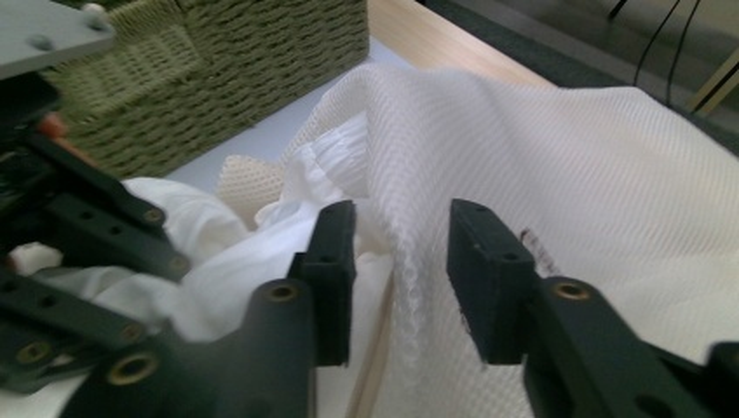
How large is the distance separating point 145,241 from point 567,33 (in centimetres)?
169.5

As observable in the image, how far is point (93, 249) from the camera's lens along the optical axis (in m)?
0.134

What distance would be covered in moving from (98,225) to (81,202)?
0.41 inches

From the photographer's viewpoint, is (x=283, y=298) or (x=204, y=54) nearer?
(x=283, y=298)

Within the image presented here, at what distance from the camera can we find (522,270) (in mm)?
72

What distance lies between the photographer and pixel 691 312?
19.9cm

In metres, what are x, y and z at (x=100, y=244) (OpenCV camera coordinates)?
(-0.094, 0.013, 0.132)

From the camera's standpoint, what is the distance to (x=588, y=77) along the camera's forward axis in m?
1.314

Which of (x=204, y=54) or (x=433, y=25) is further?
(x=433, y=25)

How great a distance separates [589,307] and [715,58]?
1.766 m

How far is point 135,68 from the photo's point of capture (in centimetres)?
24.4

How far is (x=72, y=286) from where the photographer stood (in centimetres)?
13.1

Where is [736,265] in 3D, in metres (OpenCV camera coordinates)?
(0.208, 0.033, 0.213)

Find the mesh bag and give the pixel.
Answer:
[565, 147]

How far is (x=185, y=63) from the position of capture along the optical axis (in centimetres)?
26.1

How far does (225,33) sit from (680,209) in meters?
0.319

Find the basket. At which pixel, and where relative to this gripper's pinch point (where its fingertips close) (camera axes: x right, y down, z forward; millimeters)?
[216,72], offset (-121, -107, 166)

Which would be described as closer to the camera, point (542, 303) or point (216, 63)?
point (542, 303)

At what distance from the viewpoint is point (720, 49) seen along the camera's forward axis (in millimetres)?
1313
